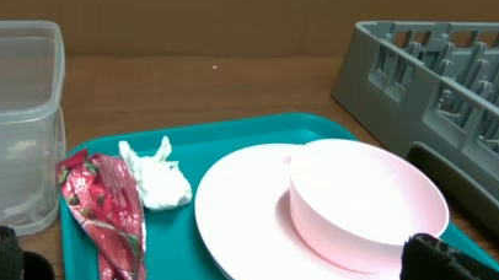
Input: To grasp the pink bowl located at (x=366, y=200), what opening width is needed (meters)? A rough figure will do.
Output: 0.12 meters
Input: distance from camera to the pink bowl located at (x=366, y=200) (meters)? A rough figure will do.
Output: 0.35 meters
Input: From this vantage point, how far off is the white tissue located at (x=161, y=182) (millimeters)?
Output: 323 millimeters
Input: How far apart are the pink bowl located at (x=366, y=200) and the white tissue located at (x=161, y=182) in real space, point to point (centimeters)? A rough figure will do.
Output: 18 centimeters
